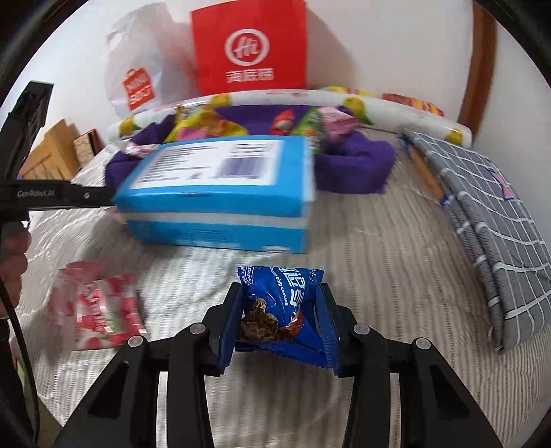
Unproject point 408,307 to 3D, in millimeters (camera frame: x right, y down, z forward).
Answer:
(93, 53, 127)

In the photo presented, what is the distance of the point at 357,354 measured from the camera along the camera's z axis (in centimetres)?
6.6

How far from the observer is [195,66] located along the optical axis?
1.170ft

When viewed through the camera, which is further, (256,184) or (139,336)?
(256,184)

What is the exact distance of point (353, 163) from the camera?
0.19 m

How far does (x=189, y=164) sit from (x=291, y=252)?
10.4 cm

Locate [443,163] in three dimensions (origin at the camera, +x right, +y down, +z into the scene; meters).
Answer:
(0.200, -0.087, 0.193)

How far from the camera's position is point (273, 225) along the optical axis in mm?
138

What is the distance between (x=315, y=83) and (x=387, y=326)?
1.738ft

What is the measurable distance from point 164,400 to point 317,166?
22.7 centimetres

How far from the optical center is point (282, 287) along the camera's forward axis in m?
0.11

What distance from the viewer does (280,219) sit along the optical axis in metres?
0.13

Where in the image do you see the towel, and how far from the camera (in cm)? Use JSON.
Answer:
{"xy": [355, 165], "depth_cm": 18.7}

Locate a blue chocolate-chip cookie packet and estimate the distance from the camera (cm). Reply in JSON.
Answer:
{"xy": [282, 307], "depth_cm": 10.5}

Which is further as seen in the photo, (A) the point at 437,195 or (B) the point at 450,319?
(A) the point at 437,195

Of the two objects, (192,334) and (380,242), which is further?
(380,242)

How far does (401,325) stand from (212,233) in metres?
0.15

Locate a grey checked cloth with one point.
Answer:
[482, 221]

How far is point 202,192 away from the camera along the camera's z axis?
0.12 metres

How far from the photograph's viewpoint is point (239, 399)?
3.67 inches
